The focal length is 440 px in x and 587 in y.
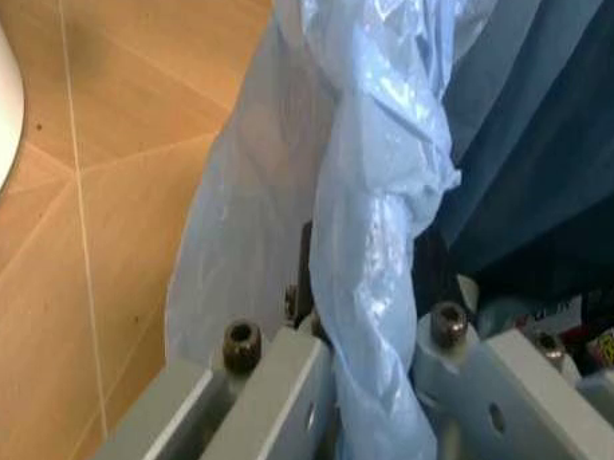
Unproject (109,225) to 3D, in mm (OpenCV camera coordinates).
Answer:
(-208, -4, 467)

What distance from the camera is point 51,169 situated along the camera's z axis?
483mm

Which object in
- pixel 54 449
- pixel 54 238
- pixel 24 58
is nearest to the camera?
pixel 54 449

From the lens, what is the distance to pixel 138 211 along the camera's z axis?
47.7 cm

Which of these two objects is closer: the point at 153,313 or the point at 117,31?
the point at 153,313

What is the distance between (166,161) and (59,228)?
0.120 metres

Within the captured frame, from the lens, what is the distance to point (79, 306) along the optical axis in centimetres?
43.4

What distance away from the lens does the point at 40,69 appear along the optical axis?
528 mm

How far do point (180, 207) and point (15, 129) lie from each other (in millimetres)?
184

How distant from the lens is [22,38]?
0.542m

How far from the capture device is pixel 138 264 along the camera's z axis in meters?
0.455

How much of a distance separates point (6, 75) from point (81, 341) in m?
0.226

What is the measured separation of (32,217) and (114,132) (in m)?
0.109

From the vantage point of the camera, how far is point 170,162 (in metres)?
0.503

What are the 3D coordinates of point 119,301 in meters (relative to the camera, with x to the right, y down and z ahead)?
(-0.185, 0.052, 0.440)

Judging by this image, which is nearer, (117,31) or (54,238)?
(54,238)

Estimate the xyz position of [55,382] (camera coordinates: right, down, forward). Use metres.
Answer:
(-0.228, 0.104, 0.407)

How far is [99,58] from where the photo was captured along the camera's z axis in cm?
54.4

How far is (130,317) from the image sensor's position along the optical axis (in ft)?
1.429

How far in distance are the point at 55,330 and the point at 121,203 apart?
11.4 cm

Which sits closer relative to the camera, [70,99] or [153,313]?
[153,313]

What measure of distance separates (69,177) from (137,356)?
0.575ft

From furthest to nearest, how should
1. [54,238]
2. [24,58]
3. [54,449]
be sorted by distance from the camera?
[24,58] > [54,238] > [54,449]
